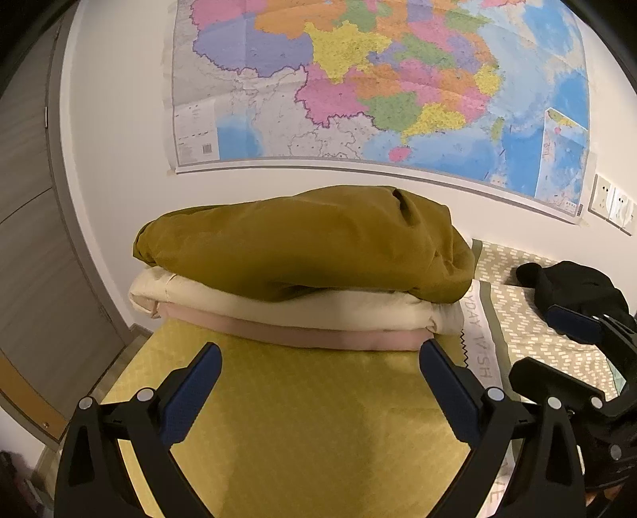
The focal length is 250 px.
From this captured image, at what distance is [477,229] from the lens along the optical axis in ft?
1.28

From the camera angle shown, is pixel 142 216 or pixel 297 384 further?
pixel 142 216

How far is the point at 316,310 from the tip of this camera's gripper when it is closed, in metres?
0.10

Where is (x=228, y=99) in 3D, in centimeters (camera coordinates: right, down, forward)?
(-18.1, -34.6, 37.3)

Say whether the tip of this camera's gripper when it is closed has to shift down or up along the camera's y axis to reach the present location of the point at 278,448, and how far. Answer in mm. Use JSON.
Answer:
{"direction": "down", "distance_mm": 114}

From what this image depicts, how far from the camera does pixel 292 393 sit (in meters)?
0.22

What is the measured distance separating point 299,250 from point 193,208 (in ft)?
0.81

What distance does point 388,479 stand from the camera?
0.473ft

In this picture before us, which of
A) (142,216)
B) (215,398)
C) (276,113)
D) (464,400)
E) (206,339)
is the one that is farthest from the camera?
(142,216)

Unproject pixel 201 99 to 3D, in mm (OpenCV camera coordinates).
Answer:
(-251, -370, 379)

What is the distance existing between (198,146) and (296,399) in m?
0.53

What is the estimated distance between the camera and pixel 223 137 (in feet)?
1.38

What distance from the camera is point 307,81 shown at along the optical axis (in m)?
0.33

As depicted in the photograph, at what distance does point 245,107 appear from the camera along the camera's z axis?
378 millimetres

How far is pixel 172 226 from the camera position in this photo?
0.923 feet

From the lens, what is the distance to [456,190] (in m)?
0.37

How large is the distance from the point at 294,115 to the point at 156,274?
0.34 meters

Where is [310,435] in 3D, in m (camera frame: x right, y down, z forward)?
(-0.008, 0.141, 0.181)

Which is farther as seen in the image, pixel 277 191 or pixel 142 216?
pixel 142 216

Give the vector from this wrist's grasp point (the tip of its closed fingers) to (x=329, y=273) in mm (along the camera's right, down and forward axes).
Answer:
(9, -35, 80)

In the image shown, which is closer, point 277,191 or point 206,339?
point 206,339

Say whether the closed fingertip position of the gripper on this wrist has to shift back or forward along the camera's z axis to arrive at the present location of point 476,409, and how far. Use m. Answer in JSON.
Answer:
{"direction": "back", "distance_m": 0.073}

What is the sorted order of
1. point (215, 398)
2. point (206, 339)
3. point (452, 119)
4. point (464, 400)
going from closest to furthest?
point (464, 400)
point (215, 398)
point (206, 339)
point (452, 119)

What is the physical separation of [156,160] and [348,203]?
554 mm

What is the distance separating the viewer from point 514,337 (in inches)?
10.36

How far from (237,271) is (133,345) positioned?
136.7 cm

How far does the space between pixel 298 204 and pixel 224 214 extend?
12.9cm
